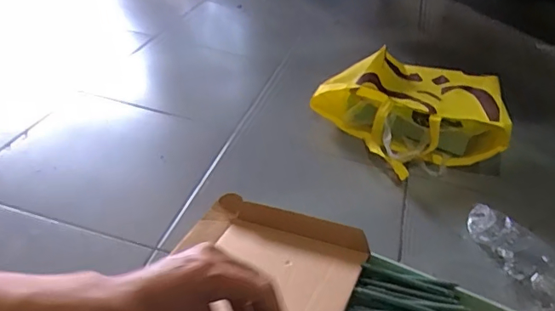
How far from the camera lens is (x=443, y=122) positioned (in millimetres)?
1108

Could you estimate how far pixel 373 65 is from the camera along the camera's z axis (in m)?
1.30

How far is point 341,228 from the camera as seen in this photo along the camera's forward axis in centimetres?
80.6

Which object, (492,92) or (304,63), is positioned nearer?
(492,92)

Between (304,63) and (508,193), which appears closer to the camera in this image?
(508,193)

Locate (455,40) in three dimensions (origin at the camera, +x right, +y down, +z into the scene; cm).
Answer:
(69.4, -44.9, 187.9)

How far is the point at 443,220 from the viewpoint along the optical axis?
104.8 centimetres

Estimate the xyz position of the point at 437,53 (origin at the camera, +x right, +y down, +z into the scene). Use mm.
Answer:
(634, -405, 1906)

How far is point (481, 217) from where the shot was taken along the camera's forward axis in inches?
36.28

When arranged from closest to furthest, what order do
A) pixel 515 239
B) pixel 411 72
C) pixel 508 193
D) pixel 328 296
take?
pixel 328 296
pixel 515 239
pixel 508 193
pixel 411 72

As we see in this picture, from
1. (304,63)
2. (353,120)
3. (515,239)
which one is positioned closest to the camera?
(515,239)

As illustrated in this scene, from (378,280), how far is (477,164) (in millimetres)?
488

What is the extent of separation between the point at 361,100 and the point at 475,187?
0.33 m

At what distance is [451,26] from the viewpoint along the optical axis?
6.267ft

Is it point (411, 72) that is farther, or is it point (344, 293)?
point (411, 72)

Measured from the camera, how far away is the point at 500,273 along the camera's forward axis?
2.754ft

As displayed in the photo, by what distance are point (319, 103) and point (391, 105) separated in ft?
0.57

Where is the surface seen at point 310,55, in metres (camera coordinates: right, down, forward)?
(0.112, -0.343, 1.656)

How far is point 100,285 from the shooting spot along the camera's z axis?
34.8 centimetres

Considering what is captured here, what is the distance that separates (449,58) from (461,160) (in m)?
0.91

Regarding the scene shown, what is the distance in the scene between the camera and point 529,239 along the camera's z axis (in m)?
0.90

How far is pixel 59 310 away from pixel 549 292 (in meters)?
0.78

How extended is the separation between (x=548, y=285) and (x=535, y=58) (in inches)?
44.87
